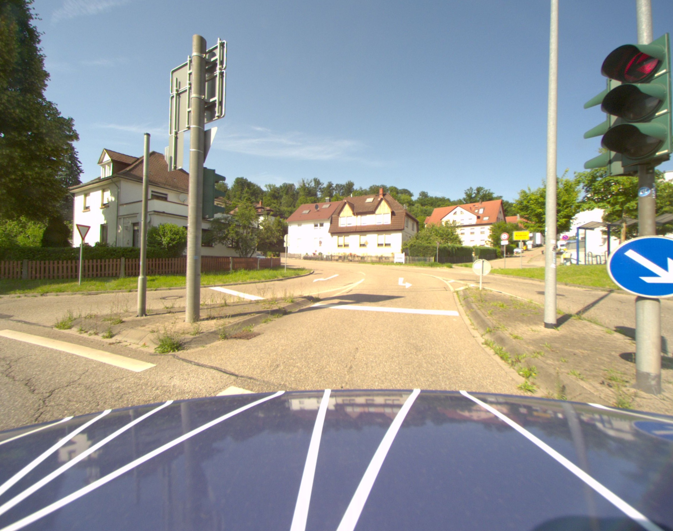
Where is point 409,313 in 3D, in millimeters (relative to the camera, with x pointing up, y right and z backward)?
(-1398, 2128, -7824)

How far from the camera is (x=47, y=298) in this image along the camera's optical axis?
10.4 m

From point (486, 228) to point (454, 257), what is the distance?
103ft

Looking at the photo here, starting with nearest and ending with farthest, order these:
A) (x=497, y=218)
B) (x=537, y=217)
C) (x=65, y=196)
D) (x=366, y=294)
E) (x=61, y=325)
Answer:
(x=61, y=325)
(x=366, y=294)
(x=65, y=196)
(x=537, y=217)
(x=497, y=218)

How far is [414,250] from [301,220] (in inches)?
794

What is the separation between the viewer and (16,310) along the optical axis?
8401 mm

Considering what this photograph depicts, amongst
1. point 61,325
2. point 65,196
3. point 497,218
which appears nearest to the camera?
point 61,325

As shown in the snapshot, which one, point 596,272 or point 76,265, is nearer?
point 596,272

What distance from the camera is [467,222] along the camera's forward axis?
6626 centimetres

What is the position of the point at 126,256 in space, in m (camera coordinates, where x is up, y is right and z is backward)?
(0.49, -11.29, -13.79)

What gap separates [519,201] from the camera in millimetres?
20561

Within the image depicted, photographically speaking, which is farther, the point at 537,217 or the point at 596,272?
the point at 537,217

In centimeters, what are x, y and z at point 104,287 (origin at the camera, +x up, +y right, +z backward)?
(-99, -1079, -1188)

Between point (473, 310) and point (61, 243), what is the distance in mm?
22295

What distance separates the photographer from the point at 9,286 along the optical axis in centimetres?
1095

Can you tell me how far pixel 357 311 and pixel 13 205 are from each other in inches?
681

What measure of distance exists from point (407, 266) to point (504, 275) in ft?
42.4

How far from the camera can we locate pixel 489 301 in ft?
29.0

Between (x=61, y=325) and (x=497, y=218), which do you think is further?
(x=497, y=218)

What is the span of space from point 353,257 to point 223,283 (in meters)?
26.3

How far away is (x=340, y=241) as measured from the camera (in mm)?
43225

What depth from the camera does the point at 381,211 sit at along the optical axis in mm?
38876

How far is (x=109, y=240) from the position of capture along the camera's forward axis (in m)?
20.8
